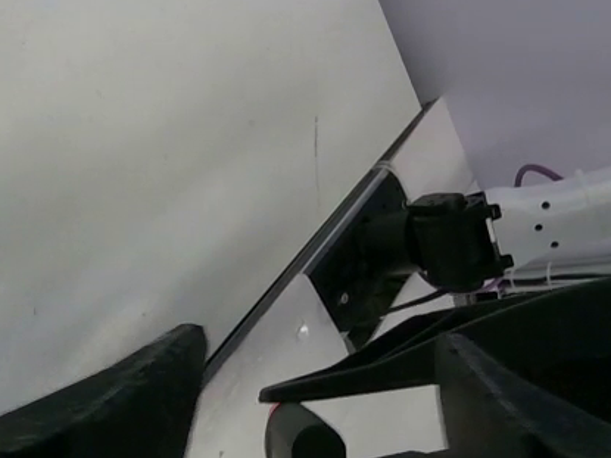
Q: the depth at the spot at (502,411)? Answer in a sentence.
A: Its depth is about 3 inches.
Q: Calculate the distance from the spot at (502,411) to the spot at (208,133). Tell me briefly.
A: About 16 inches.
Q: What's the depth of the spot at (108,358) in this frame? Answer in a sentence.
A: It's 15 inches away.
Q: whats closer to the camera the spot at (5,140) or the spot at (507,354)
Answer in a sentence.
A: It looks like the spot at (507,354) is nearer.
